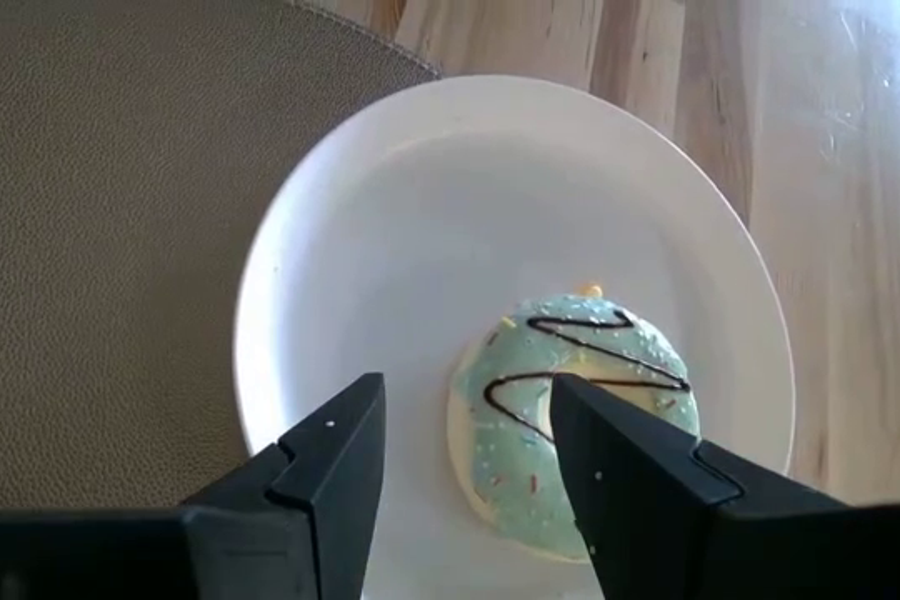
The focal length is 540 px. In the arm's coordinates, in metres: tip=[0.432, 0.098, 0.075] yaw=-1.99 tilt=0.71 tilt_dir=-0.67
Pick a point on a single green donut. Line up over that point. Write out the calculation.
Single green donut: at (514, 464)
Where the gripper would land: (414, 426)
Error right in the image ≈ 0.024 m
Error up in the image ≈ -0.012 m
Image right, in the arm's axes = (cos(yaw), sin(yaw)) = (cos(-1.99), sin(-1.99)) = (-0.407, -0.913)
Image up, in the arm's axes = (-sin(yaw), cos(yaw)) = (0.913, -0.407)
Move = error right × image right + error up × image up = 0.024 × (-0.407, -0.913) + (-0.012) × (0.913, -0.407) = (-0.021, -0.017) m
New position = tip + move = (0.432, 0.098) + (-0.021, -0.017) = (0.411, 0.081) m
Distance to move = √((-0.021)² + (-0.017)²) = 0.027 m
Lined up before the move (within 0.02 m)? 0.027 ≥ 0.02, so no
